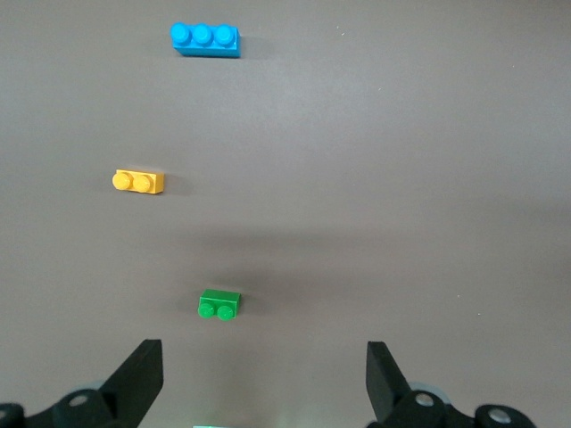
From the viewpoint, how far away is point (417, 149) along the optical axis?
1.870 ft

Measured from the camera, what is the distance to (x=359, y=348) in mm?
636

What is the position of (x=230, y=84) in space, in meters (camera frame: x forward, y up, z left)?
(0.551, 0.214, 0.092)

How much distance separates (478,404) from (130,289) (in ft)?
2.259

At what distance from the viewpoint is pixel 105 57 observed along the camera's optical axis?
21.35 inches

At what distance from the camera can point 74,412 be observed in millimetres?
99

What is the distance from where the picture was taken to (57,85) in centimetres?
55.0

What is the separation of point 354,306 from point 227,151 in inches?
13.82

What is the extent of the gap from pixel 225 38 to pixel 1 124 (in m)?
0.398

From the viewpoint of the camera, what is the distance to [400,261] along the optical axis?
605mm

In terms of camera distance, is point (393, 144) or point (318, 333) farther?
point (318, 333)

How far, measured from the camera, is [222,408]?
66.0 centimetres

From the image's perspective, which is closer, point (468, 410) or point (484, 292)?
point (484, 292)

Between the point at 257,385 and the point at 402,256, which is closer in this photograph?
the point at 402,256

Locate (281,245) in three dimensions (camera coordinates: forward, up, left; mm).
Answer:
(600, -48, 12)

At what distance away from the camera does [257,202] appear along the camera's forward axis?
58.6 cm

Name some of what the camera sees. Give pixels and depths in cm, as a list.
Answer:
- yellow block [139,182]: 53.1 cm

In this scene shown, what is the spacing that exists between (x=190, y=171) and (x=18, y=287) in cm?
38.0
